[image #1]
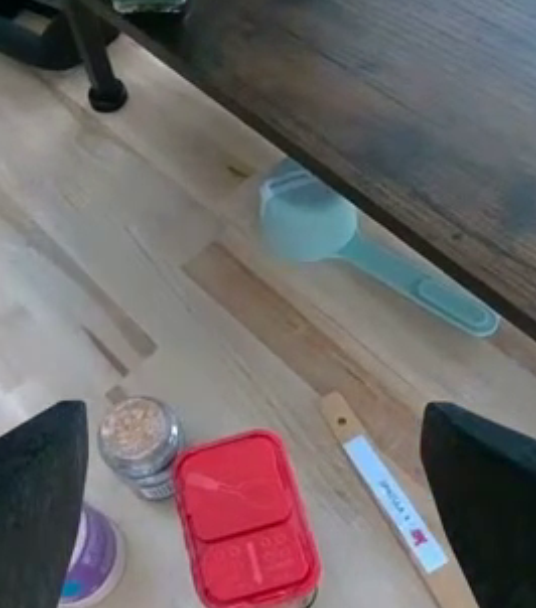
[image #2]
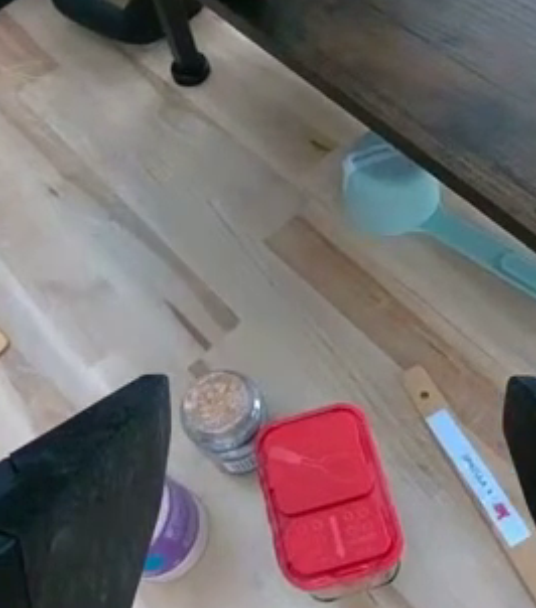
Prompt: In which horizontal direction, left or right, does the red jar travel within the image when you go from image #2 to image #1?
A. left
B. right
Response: A

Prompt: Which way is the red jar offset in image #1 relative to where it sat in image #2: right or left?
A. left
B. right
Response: A

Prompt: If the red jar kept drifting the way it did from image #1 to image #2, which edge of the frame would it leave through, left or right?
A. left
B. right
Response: B

